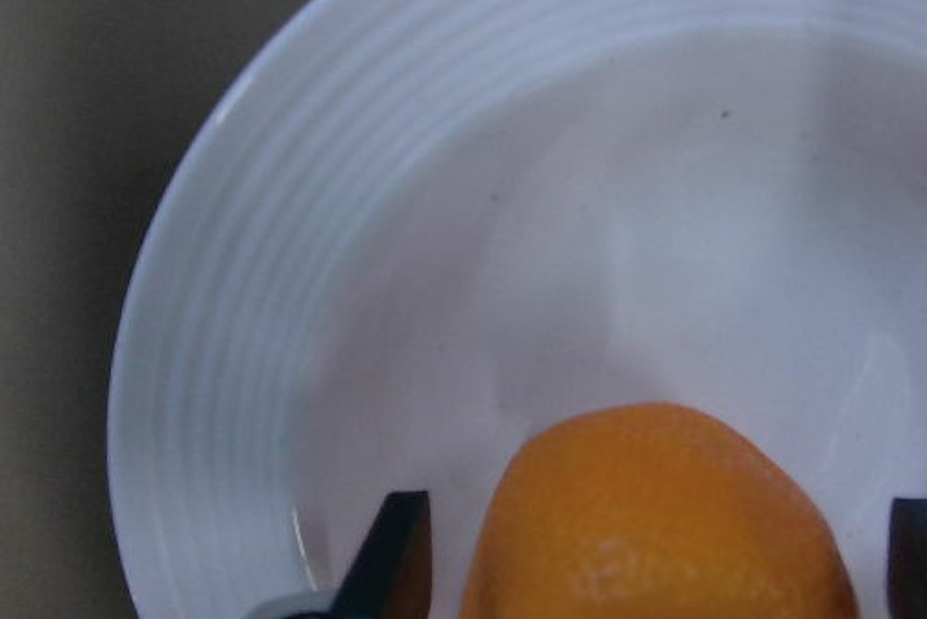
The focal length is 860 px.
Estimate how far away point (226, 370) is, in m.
0.15
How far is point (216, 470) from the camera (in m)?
0.15
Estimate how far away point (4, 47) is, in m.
0.16
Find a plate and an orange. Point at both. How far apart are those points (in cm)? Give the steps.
Plate: at (752, 124), depth: about 15.3 cm
Orange: at (654, 558), depth: about 12.5 cm
Gap across the image: about 7.1 cm
Depth gap = 15.3 - 12.5 = 2.8 cm
Distance = sqrt(gap across the image^2 + depth gap^2) = sqrt(7.1^2 + 2.8^2) = 7.6 cm
